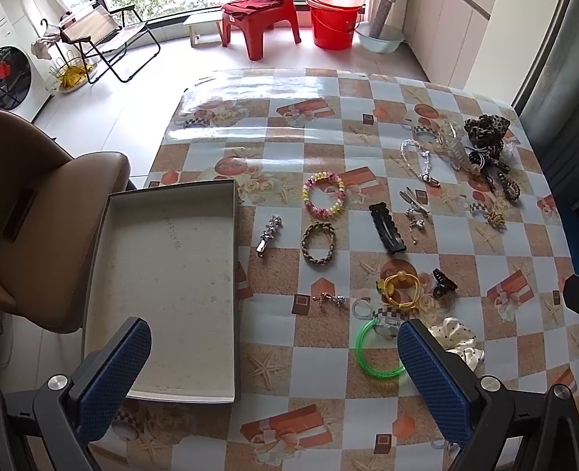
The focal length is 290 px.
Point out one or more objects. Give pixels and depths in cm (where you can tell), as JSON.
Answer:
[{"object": "black clip", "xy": [387, 225], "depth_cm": 40.1}, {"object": "brown bracelet", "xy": [318, 243]}, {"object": "cream dotted scrunchie", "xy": [458, 338], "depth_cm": 30.2}, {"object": "pastel bead bracelet", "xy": [323, 193]}, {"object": "empty white tray", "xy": [162, 281], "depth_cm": 36.9}, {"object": "green bangle", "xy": [379, 350]}]

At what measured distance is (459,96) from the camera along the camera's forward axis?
530mm

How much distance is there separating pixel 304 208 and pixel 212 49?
180.9cm

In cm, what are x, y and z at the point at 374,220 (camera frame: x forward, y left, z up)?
(40.6, -12.0, 2.1)

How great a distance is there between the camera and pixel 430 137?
0.481 meters

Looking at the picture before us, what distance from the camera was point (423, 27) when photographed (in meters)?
1.228

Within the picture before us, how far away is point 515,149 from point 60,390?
72.8 centimetres

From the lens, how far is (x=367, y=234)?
40.0cm

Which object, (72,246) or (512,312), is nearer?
(512,312)

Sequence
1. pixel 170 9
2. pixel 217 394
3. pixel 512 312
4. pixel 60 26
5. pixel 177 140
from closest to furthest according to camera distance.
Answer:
pixel 217 394
pixel 512 312
pixel 177 140
pixel 60 26
pixel 170 9

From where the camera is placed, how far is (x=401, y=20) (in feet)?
4.820

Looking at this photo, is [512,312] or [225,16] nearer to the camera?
[512,312]

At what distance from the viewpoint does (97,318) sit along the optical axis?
0.333 metres

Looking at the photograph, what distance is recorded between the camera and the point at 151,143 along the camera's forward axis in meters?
1.276

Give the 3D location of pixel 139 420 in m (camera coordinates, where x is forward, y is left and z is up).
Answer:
(0.284, 0.185, -0.235)

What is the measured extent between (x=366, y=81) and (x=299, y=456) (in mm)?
651

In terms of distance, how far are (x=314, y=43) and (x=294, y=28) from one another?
0.172 metres

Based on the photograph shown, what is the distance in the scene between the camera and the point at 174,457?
0.262 metres
